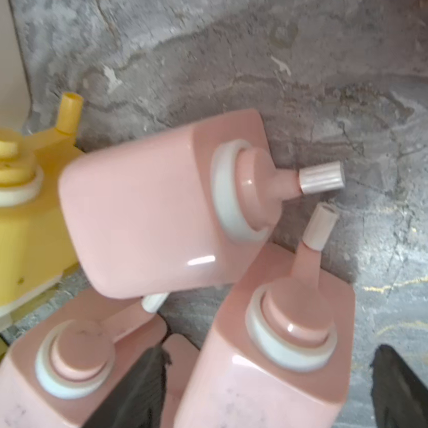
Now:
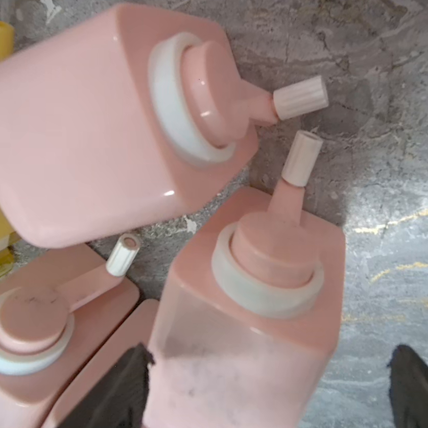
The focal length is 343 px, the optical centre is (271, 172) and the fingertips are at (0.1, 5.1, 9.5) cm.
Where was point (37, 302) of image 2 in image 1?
[86, 334]
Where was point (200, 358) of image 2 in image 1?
[233, 401]
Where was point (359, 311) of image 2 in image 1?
[365, 360]
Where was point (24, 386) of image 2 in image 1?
[72, 409]
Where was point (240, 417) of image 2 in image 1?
out of view
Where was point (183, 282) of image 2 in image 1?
[223, 337]
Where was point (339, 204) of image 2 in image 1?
[350, 264]
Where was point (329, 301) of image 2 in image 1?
[341, 357]
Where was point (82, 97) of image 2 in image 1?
[160, 190]
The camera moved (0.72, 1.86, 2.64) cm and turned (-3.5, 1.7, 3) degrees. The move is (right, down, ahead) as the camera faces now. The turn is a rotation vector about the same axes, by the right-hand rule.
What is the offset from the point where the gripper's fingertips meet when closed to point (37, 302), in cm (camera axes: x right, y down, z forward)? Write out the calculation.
In image 1: (86, 334)
Lens distortion: small
Without the rotation = (86, 334) rotated by (3.5, -1.7, -3) degrees = (86, 321)
Disparity in x = 86 - 37 = 49 px
Pixels from centre = 86 - 271 = -185 px
Depth = (focal length * move right - pixels from centre * move ahead) / disparity = (343 * 0.72 - (-185) * 2.64) / 49 = (246.96 - (-488.4)) / 49 = 735.36 / 49 = 15.0 cm
Right of the camera ≈ -10.2 cm
Down from the camera ≈ 5.3 cm
Offset = (right, down, depth) - fingertips = (-10.2, 5.3, 15.0) - (0.1, 5.1, 9.5) = (-10.3, 0.2, 5.5) cm
Would closing now pinch that exact spot? no
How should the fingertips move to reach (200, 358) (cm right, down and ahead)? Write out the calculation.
In image 1: (233, 401)
Lens distortion: small
Without the rotation = (233, 401) rotated by (3.5, -1.7, -3) degrees = (235, 374)
Disparity in x = 235 - 200 = 35 px
Pixels from centre = 235 - 271 = -36 px
Depth = (focal length * move right - pixels from centre * move ahead) / disparity = (343 * 0.72 - (-36) * 2.64) / 35 = (246.96 - (-95.04)) / 35 = 342 / 35 = 9.8 cm
Right of the camera ≈ -2.0 cm
Down from the camera ≈ 4.9 cm
Offset = (right, down, depth) - fingertips = (-2.0, 4.9, 9.8) - (0.1, 5.1, 9.5) = (-2.1, -0.2, 0.3) cm
Would closing now pinch that exact spot? maybe
